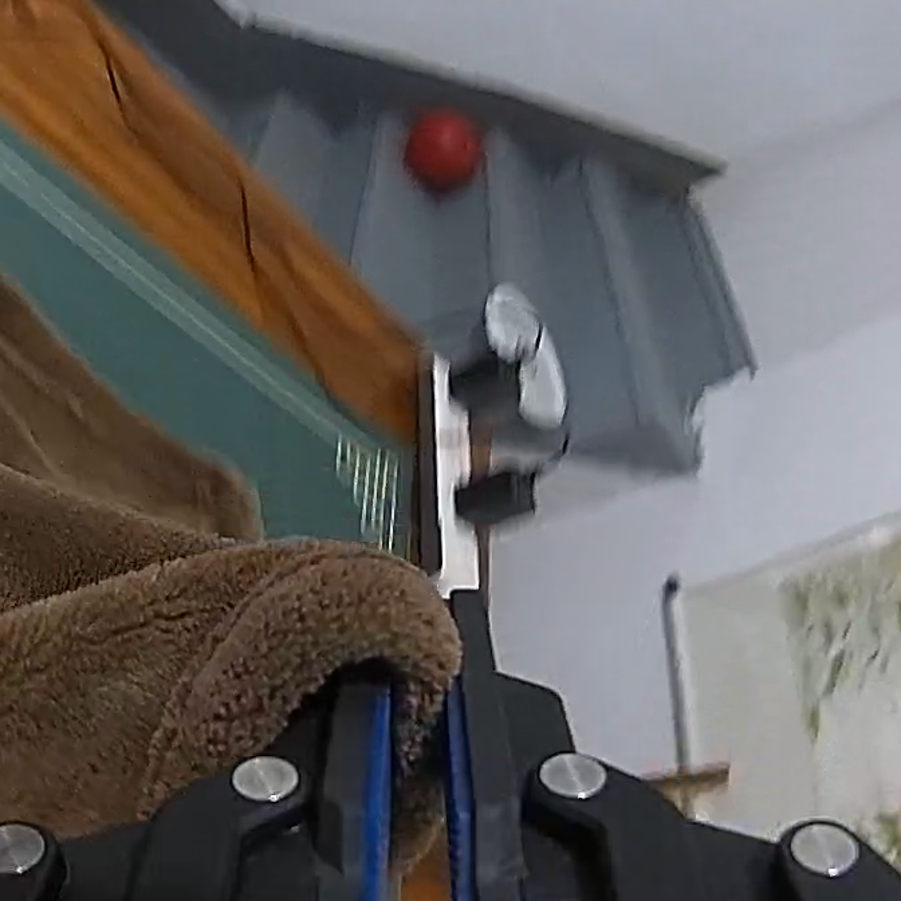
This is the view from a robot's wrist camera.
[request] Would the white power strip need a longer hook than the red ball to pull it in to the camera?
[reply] no
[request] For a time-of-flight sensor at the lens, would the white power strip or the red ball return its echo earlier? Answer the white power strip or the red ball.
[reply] the white power strip
